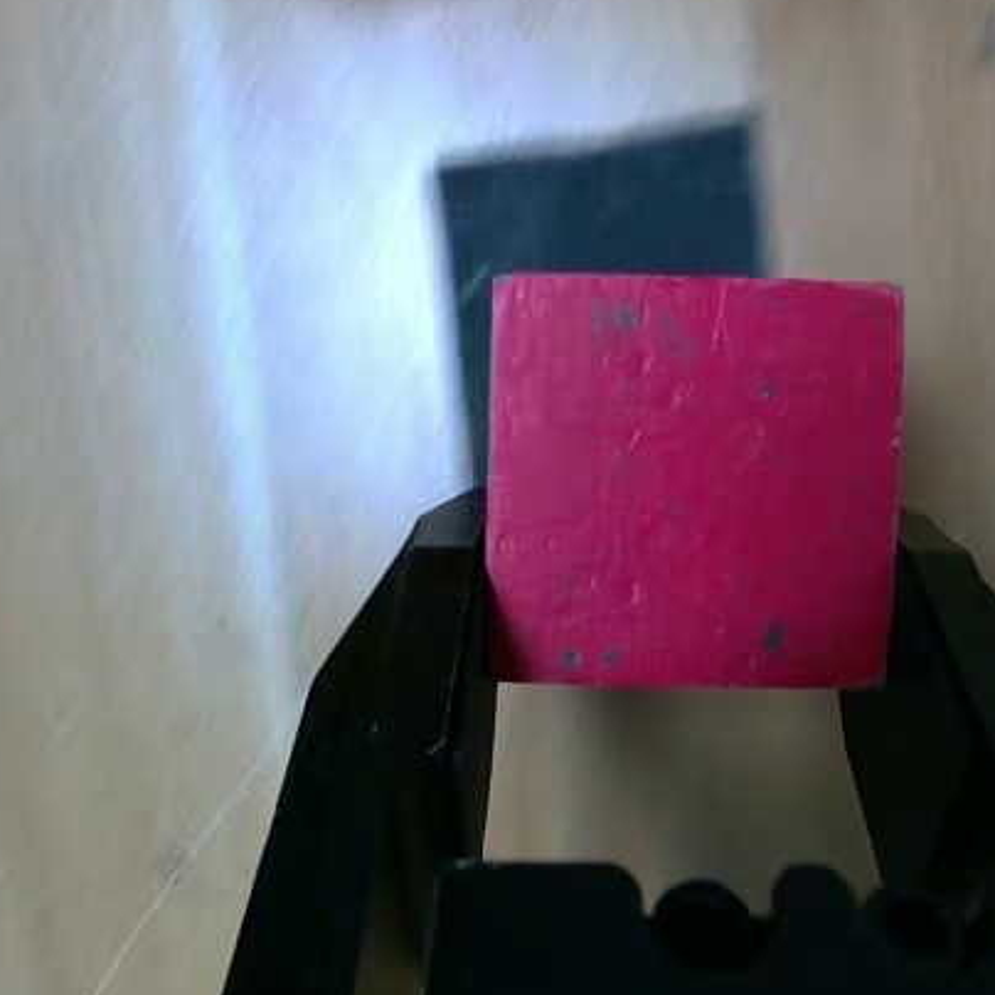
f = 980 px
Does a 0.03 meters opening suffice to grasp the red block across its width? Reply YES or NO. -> NO
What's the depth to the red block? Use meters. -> 0.100 meters
